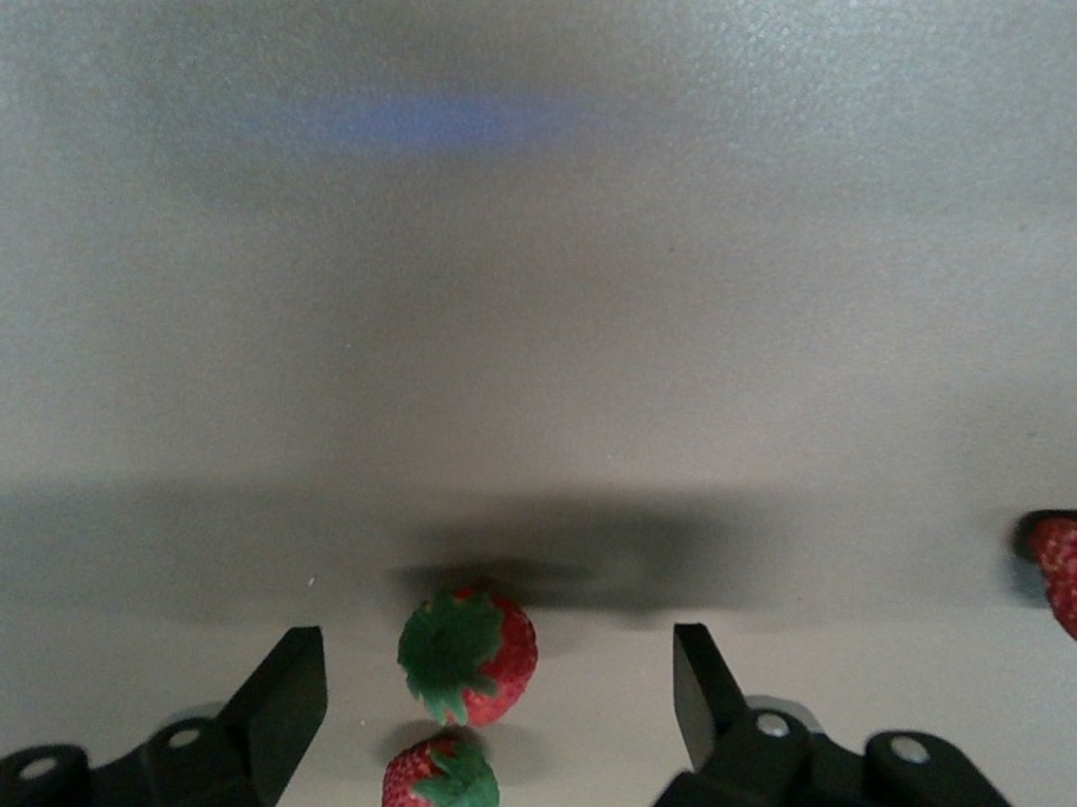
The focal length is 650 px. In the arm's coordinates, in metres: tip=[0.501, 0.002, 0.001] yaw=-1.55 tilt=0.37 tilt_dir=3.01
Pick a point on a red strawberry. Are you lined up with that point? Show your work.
Red strawberry: pixel (465, 654)
Going straight down, the gripper lands at: (499, 642)
Error right in the image ≈ -0.007 m
Error up in the image ≈ 0.008 m
Image right, in the arm's axes = (cos(yaw), sin(yaw)) = (cos(-1.55), sin(-1.55)) = (0.021, -1.000)
Image up, in the arm's axes = (-sin(yaw), cos(yaw)) = (1.000, 0.021)
Move = error right * image right + error up * image up = -0.007 * (0.021, -1.000) + 0.008 * (1.000, 0.021) = (0.008, 0.007) m
Target = tip + move = (0.501, 0.002) + (0.008, 0.007) = (0.509, 0.009) m
Distance to move = sqrt(0.008^2 + 0.007^2) = 0.011 m
Lined up (within 0.02 m)? 0.011 < 0.02, so yes
